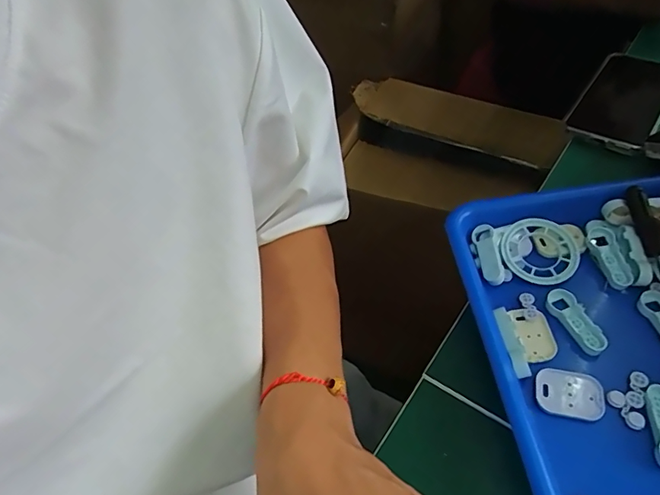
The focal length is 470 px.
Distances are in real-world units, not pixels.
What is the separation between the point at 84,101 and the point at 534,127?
746 mm

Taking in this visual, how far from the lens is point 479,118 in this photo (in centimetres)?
81.5

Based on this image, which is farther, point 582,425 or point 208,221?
point 582,425

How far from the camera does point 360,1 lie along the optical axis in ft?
4.50

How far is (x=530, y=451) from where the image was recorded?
257 millimetres

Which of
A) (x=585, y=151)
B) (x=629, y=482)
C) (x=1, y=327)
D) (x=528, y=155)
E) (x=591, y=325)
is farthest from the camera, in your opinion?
(x=528, y=155)

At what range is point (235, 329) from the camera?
253 mm

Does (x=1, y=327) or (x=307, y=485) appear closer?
(x=1, y=327)

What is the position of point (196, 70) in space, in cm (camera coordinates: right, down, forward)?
(-6.1, -8.0, 21.3)

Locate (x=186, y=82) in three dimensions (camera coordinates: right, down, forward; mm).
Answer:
(-64, -74, 211)

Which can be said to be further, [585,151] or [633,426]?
[585,151]

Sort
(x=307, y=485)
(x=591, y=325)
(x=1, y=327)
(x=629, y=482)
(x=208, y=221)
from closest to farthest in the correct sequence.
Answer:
(x=1, y=327), (x=307, y=485), (x=208, y=221), (x=629, y=482), (x=591, y=325)

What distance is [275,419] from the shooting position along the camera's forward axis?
9.12 inches

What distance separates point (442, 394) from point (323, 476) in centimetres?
13.1

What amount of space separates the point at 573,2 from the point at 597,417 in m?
0.64

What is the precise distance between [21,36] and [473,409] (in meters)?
0.30

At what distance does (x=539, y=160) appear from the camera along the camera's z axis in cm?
71.7

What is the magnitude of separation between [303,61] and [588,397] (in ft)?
0.92

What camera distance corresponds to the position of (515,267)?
35.8 cm

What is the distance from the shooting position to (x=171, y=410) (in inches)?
9.87

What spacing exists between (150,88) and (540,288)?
0.959 ft

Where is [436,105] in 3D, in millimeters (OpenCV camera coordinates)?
(201, -267, 870)

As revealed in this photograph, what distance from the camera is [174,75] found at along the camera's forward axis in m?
0.20
